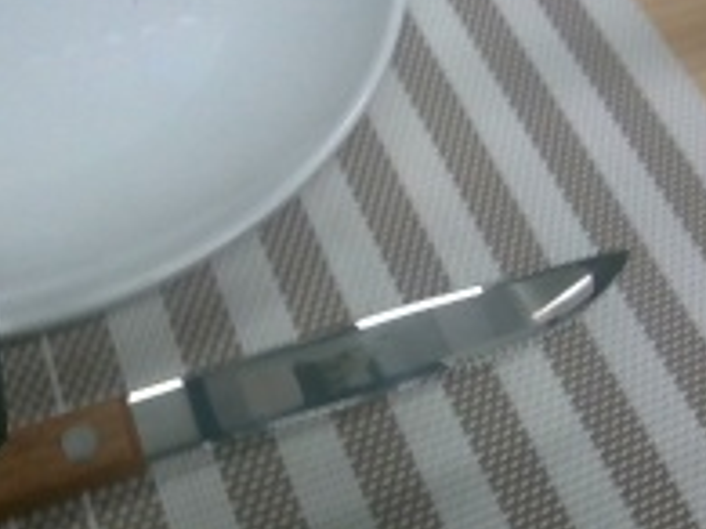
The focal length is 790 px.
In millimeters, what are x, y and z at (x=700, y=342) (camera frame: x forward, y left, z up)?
(167, -71, -16)

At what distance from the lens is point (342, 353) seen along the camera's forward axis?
0.151m

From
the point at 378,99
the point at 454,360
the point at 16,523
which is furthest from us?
the point at 378,99

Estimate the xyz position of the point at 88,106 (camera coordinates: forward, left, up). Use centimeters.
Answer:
(16.6, 5.7, 3.4)

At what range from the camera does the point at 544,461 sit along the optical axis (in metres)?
0.150

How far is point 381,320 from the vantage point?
15.5 cm

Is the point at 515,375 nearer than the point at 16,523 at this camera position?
No

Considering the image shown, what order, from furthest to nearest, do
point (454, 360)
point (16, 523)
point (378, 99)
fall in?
point (378, 99) → point (454, 360) → point (16, 523)

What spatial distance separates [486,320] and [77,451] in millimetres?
81

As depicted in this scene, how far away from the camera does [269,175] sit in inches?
5.92

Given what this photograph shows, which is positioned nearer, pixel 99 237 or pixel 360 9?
pixel 99 237

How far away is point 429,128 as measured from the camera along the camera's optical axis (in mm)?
181

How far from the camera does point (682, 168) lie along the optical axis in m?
0.187

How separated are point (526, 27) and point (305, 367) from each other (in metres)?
0.108

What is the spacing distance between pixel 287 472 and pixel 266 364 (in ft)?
0.066

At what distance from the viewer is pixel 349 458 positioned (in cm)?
14.4

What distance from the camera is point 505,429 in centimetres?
15.2

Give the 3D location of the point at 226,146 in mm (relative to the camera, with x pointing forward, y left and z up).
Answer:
(160, 26, 24)

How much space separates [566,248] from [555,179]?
0.69 inches

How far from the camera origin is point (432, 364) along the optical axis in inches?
6.03

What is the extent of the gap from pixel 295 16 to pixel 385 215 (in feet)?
0.169

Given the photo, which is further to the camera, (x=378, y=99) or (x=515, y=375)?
(x=378, y=99)

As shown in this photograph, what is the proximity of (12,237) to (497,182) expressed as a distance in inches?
4.04
